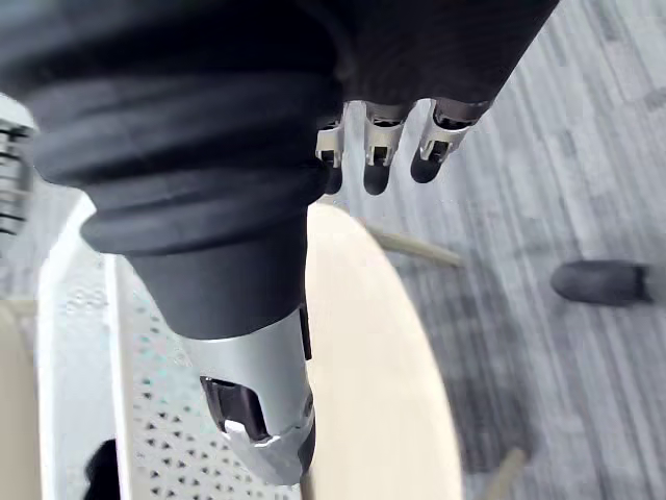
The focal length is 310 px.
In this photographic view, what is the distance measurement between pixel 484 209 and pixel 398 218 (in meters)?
0.175

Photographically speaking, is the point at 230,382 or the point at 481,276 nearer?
the point at 230,382

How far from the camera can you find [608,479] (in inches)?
18.10

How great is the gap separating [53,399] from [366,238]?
37.1cm

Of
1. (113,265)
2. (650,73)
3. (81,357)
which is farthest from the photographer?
(650,73)

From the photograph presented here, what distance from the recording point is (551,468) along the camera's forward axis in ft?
1.647

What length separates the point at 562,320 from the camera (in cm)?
51.7

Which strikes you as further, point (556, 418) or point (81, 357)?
point (556, 418)

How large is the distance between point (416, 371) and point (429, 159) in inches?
5.77

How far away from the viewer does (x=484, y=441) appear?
0.563 metres

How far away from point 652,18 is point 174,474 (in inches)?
33.88

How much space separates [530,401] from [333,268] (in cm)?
48.2

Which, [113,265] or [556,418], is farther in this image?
[556,418]

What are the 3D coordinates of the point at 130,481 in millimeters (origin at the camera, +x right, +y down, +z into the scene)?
(-117, 133, 189)

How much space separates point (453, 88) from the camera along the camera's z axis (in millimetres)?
90

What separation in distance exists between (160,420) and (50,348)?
233mm

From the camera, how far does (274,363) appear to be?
66mm

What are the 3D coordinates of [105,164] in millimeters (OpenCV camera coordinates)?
(-32, -14, 46)

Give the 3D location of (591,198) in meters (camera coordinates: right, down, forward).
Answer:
(0.434, -0.103, 0.511)

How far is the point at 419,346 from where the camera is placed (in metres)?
0.226

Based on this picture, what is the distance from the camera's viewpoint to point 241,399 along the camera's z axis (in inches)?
2.72

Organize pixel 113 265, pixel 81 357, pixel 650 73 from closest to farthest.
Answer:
pixel 113 265
pixel 81 357
pixel 650 73

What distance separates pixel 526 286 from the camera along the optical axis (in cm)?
55.2
